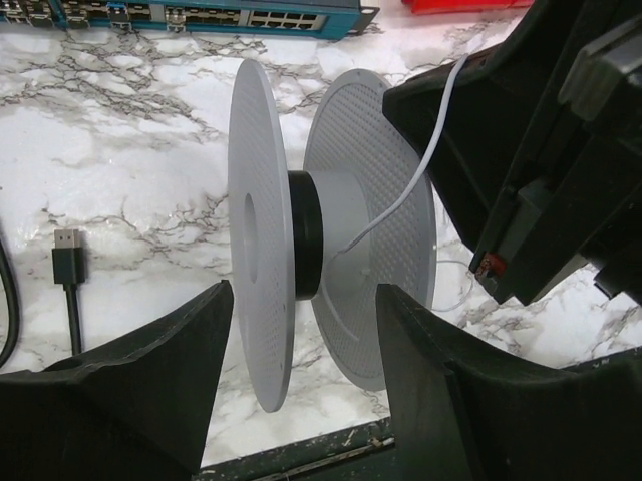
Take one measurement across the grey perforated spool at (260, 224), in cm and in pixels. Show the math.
Physical size: about 17.6 cm
Endpoints: (249, 60), (273, 411)
Size in the image = sqrt((273 - 249)^2 + (411 - 60)^2) = 352 px
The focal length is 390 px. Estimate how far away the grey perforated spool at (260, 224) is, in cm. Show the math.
Depth = focal length * physical size / size in the image = 390 * 17.6 / 352 = 19.5 cm
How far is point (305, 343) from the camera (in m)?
0.353
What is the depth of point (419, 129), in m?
0.160
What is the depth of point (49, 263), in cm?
29.1
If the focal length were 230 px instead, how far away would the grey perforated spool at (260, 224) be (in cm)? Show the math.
Depth = focal length * physical size / size in the image = 230 * 17.6 / 352 = 11.5 cm
